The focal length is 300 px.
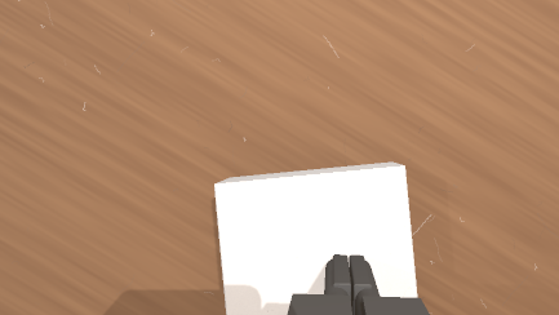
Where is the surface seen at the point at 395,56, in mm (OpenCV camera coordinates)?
(74, -64, 177)

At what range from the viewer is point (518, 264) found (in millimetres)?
174

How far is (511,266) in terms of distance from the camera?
175 millimetres

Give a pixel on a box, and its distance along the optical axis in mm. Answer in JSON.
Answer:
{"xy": [300, 242], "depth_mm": 162}

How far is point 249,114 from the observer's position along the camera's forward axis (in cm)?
19.3

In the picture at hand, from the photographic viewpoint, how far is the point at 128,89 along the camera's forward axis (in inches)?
7.96

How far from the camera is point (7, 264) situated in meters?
0.219

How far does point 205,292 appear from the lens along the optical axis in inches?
7.99

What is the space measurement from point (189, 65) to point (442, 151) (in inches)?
6.60

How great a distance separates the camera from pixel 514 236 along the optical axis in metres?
0.174

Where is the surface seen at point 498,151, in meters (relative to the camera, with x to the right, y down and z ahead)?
(0.139, -0.004, 0.172)

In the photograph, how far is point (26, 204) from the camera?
8.47 inches
